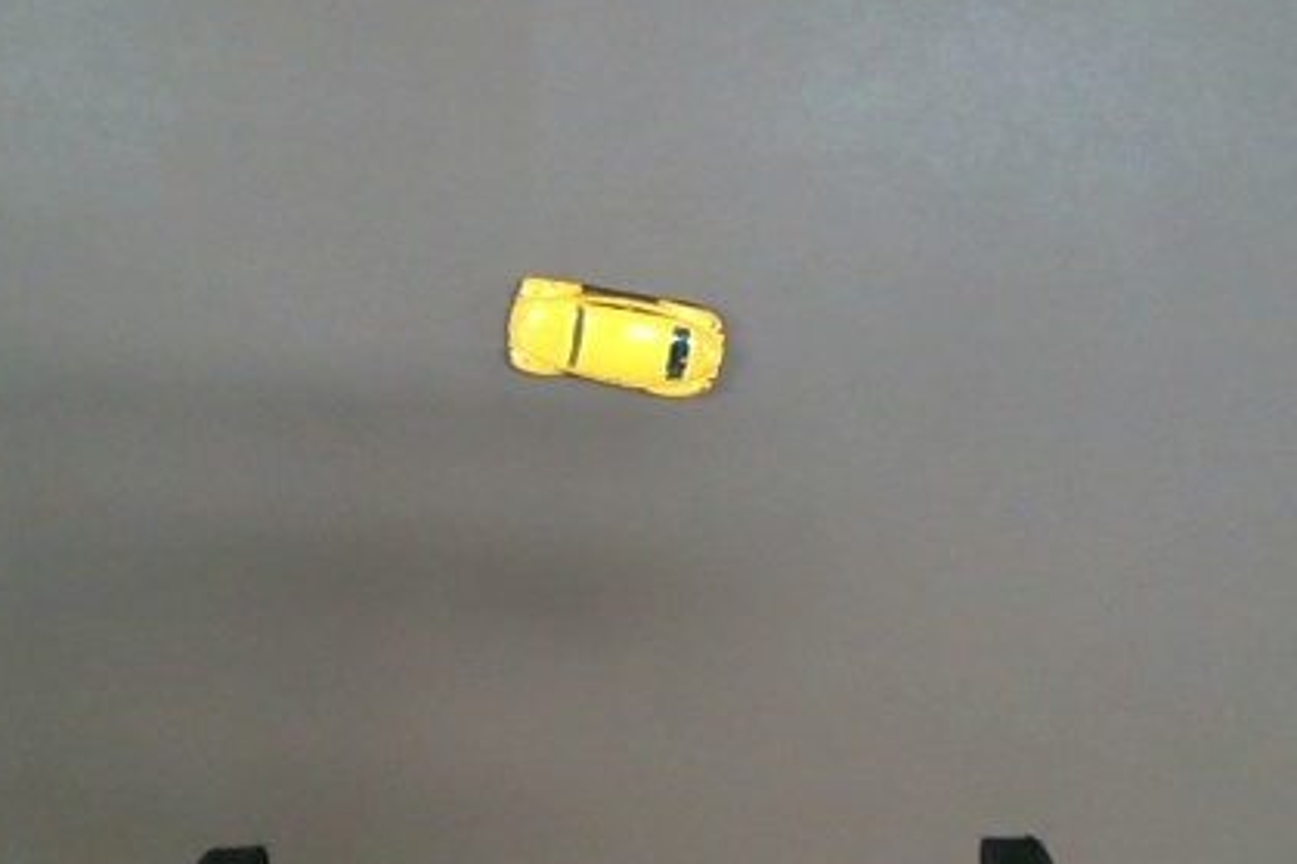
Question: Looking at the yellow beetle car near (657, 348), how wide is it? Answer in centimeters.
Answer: Around 4.4 centimeters across.

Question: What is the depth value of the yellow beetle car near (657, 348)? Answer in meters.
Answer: It's about 0.574 meters away.

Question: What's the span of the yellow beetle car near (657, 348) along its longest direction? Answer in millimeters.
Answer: Looks like 105 millimeters.

